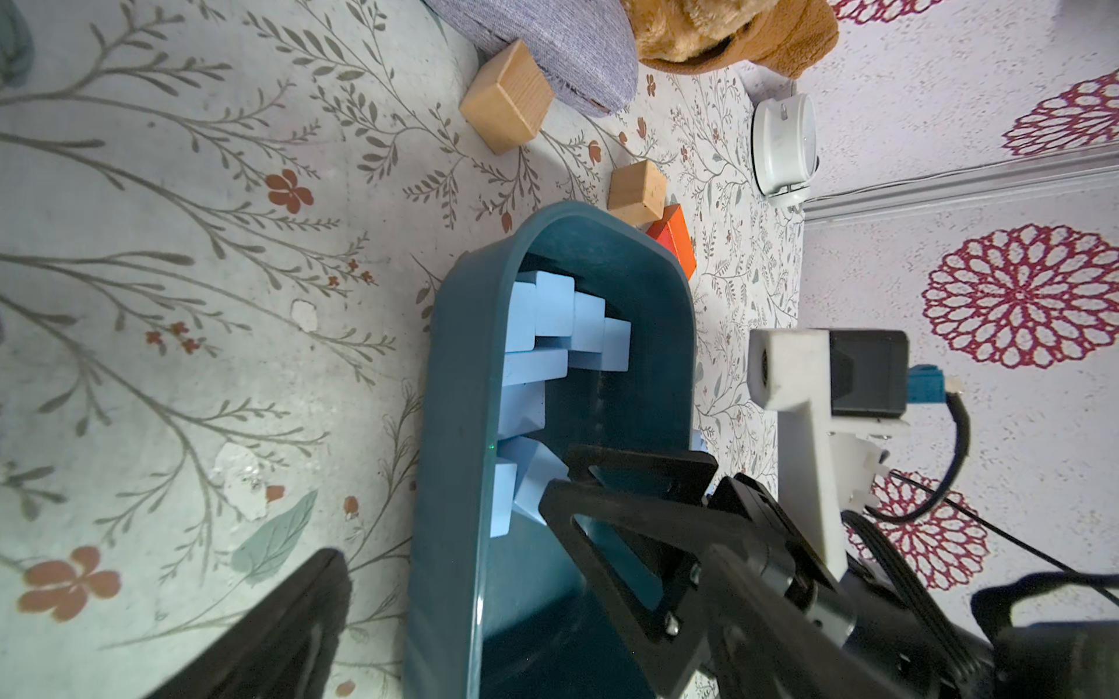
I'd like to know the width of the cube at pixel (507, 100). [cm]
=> 4.1 cm
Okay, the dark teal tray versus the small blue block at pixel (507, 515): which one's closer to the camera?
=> the small blue block
